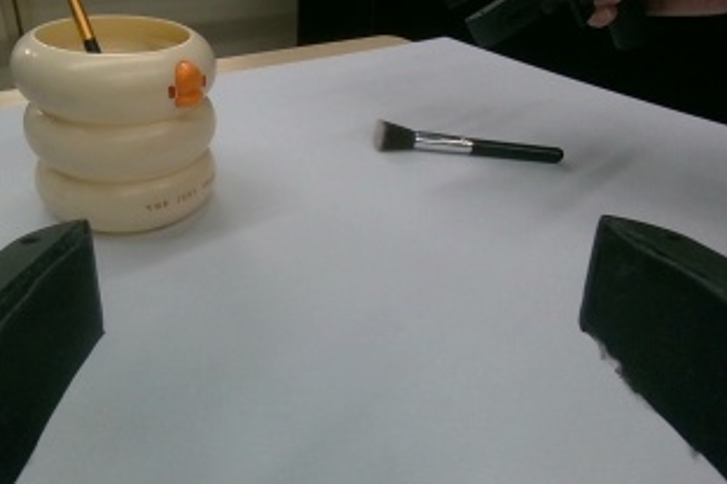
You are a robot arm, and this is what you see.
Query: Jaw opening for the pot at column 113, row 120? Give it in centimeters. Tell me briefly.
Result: roughly 9.6 centimeters
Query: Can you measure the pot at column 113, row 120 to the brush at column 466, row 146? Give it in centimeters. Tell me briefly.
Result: Looks like 27.0 centimeters.
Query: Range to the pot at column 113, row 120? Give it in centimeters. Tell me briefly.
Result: The depth is 24.1 centimeters.
